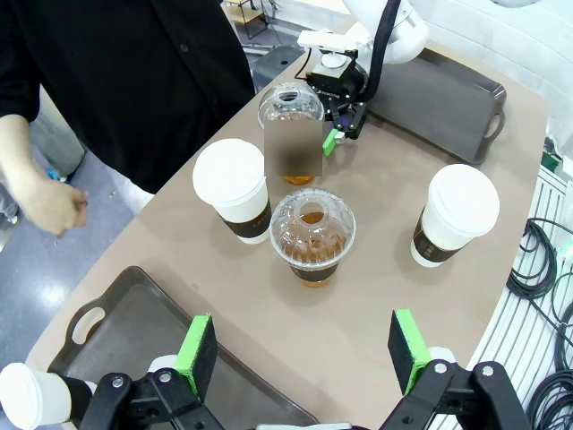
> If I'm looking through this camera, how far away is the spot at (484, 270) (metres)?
I'd estimate 0.443 m.
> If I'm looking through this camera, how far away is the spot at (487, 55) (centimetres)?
99.9 cm.
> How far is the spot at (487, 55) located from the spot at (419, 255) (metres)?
The distance is about 1.080 m.
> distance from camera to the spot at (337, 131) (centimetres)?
Somewhere near 47.7 cm.
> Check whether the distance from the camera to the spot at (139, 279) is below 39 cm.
nope
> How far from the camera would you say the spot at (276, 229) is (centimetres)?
I'd estimate 34.5 cm.
